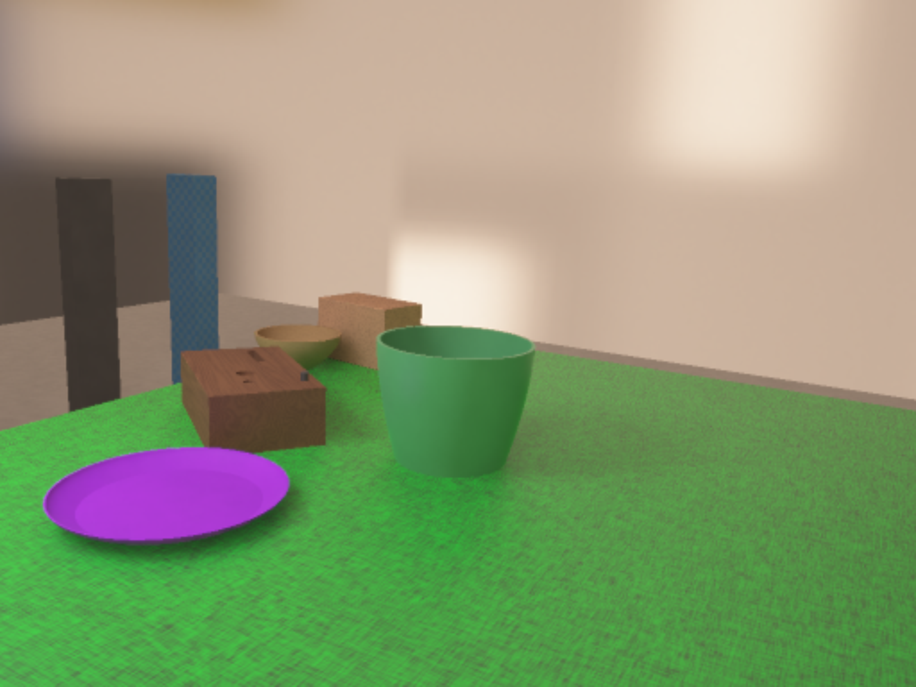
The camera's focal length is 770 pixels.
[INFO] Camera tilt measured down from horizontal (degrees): 12°
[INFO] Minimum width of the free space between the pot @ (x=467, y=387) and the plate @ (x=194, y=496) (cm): 11 centimeters
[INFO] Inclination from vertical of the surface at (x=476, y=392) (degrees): 7°
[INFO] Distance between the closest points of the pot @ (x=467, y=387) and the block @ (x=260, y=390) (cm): 6 centimeters
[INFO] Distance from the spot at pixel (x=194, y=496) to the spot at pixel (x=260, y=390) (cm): 14 centimeters
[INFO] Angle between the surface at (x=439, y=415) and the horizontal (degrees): 80°
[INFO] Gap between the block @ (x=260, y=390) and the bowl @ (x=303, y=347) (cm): 8 centimeters
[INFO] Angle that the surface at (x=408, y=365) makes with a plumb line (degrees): 3°
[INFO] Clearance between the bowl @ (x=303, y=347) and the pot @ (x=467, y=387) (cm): 26 centimeters
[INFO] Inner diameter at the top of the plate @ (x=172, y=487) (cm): 18 centimeters
